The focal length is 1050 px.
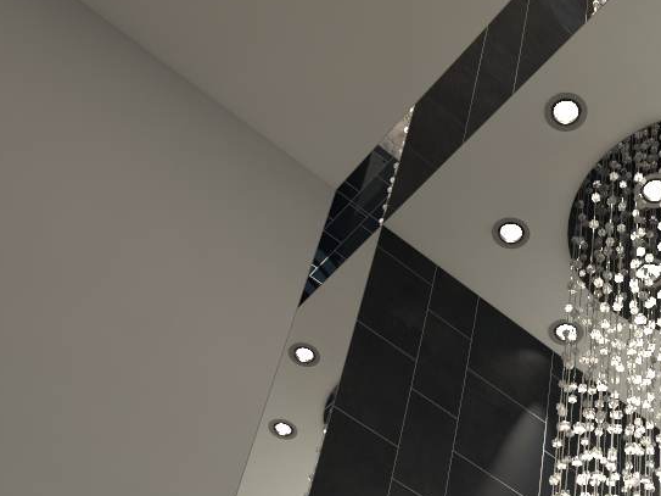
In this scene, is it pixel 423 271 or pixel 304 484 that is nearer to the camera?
pixel 304 484

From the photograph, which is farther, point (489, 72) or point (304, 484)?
point (489, 72)

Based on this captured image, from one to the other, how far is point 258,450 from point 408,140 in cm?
179

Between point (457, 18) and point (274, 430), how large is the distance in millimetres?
1930

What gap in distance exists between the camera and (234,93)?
5.26 m

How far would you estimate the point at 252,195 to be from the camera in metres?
5.06

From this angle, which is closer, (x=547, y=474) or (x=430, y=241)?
(x=547, y=474)

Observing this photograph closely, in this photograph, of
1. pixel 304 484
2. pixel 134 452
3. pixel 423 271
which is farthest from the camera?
pixel 423 271

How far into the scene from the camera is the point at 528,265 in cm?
551

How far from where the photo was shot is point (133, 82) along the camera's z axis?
16.5ft

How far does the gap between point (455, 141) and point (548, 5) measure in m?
0.77

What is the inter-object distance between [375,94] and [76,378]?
204 cm

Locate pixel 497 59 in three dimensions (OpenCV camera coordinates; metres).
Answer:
(0.73, -0.80, 4.87)

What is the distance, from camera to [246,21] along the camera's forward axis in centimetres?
502

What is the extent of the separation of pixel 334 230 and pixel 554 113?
1164mm

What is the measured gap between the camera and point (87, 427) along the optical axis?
12.4 feet

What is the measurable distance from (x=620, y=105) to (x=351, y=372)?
1679 millimetres

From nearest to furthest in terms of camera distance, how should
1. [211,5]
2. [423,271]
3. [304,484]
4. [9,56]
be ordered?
[304,484] → [9,56] → [211,5] → [423,271]

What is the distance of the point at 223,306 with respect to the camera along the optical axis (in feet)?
14.9

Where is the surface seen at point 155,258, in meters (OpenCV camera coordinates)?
(-0.72, 0.05, 4.46)

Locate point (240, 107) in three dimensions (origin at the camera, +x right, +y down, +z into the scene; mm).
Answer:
(-423, -639, 5304)

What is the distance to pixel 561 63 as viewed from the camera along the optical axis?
4.81 m

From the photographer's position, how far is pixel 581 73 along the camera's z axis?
190 inches
